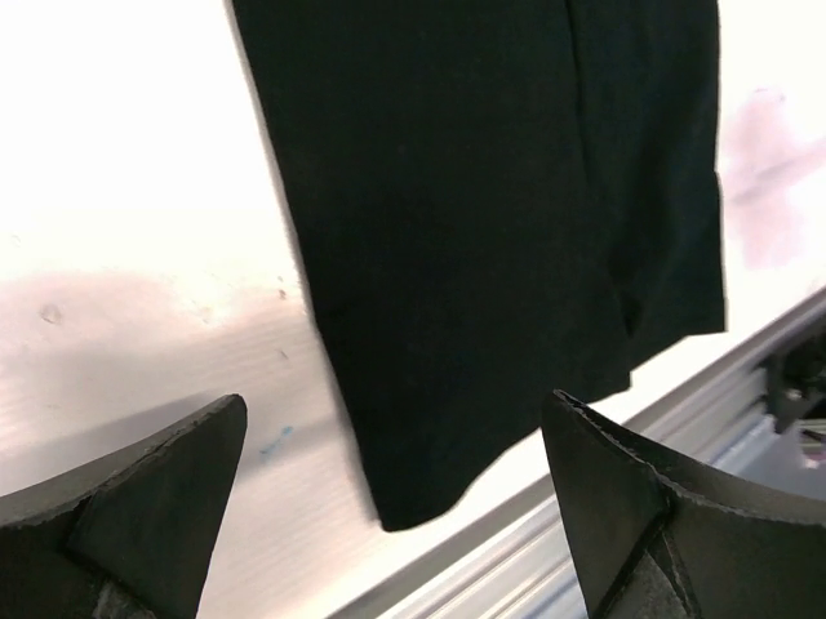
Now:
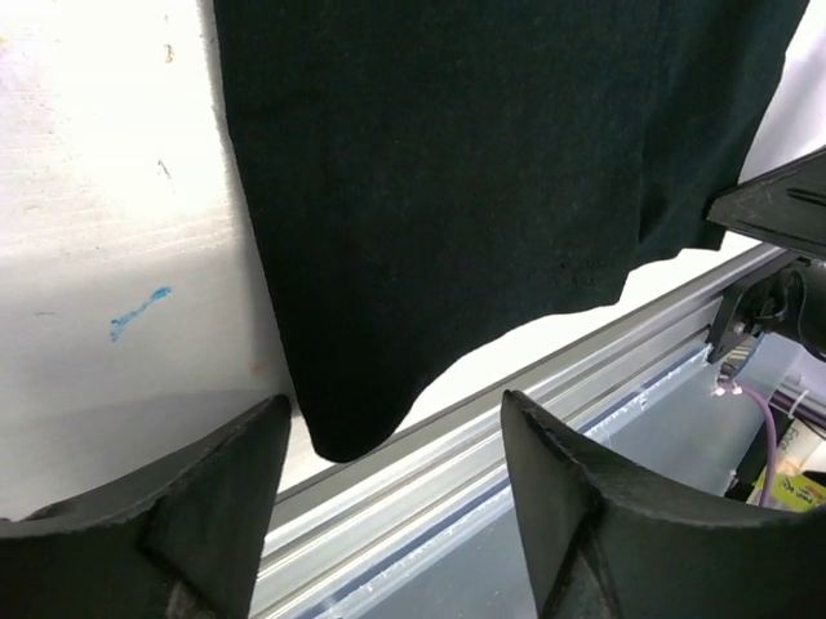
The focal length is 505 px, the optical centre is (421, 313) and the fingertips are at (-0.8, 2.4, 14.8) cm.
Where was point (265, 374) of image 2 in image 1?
[356, 482]
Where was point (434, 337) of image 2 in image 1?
[474, 438]
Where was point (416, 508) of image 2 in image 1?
[500, 600]
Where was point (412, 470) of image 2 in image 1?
[488, 560]
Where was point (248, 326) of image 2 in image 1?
[342, 450]
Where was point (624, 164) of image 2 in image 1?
[597, 284]
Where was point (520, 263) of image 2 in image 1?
[535, 372]
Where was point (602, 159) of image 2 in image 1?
[578, 284]
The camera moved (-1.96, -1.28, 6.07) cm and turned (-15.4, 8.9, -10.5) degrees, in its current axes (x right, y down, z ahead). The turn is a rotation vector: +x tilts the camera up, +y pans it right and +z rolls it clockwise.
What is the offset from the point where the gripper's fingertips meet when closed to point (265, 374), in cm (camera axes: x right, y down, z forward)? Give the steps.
Match in image 1: (356, 482)
Lens distortion: small
With the camera's turn undone = (356, 482) rotated by (15.4, -8.9, 10.5) degrees = (262, 323)
Disparity in y = 323 - 374 = -51 px
Pixels from centre = 323 - 313 = 10 px
Depth = (focal length * move down - pixels from centre * move ahead) / disparity = (505 * (-1.28) - 10 * 6.07) / (-51) = (-646.4 - 60.7) / (-51) = -707.1 / (-51) = 13.9 cm
Right of the camera = (x - centre x) * depth / focal length = (265 - 421) * 13.9 / 505 = -4.3 cm
Down from the camera = (y - centre y) * depth / focal length = (374 - 313) * 13.9 / 505 = 1.7 cm
Offset = (right, down, depth) - fingertips = (-4.3, 1.7, 13.9) - (-0.8, 2.4, 14.8) = (-3.5, -0.7, -0.9) cm
Between the fingers? maybe
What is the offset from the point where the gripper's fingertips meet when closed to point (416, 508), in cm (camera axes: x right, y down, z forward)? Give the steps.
Match in image 1: (500, 600)
Lens distortion: small
With the camera's turn undone = (500, 600) rotated by (15.4, -8.9, 10.5) degrees = (381, 442)
Disparity in y = 442 - 508 = -66 px
Pixels from centre = 442 - 313 = 129 px
Depth = (focal length * move down - pixels from centre * move ahead) / disparity = (505 * (-1.28) - 129 * 6.07) / (-66) = (-646.4 - 783.03) / (-66) = -1429.43 / (-66) = 21.7 cm
Right of the camera = (x - centre x) * depth / focal length = (416 - 421) * 21.7 / 505 = -0.2 cm
Down from the camera = (y - centre y) * depth / focal length = (508 - 313) * 21.7 / 505 = 8.4 cm
Offset = (right, down, depth) - fingertips = (-0.2, 8.4, 21.7) - (-0.8, 2.4, 14.8) = (0.6, 6.0, 6.9) cm
Between the fingers? no
